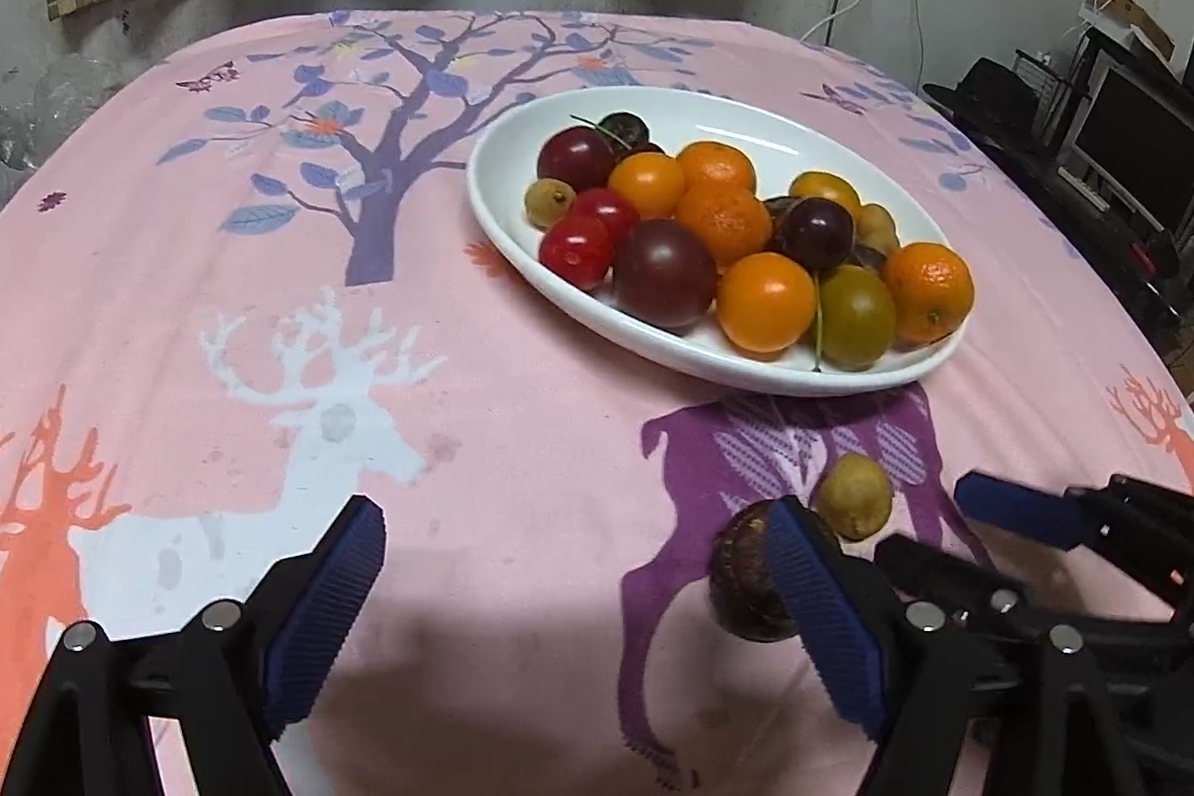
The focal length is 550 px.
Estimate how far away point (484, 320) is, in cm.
21.5
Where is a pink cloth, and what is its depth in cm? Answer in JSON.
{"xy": [258, 285], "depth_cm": 21.9}
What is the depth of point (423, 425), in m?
0.182
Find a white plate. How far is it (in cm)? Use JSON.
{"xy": [782, 148], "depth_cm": 32.8}
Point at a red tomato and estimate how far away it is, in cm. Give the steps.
Location: (577, 248)
Opposite edges: (550, 229), (609, 269)
Apparent size = √((609 − 550)² + (269 − 229)²) = 71 px
True size ≈ 2.7 cm
Depth = focal length × true size / apparent size = 550 × 2.7 / 71 = 20.9 cm
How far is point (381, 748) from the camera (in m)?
0.111
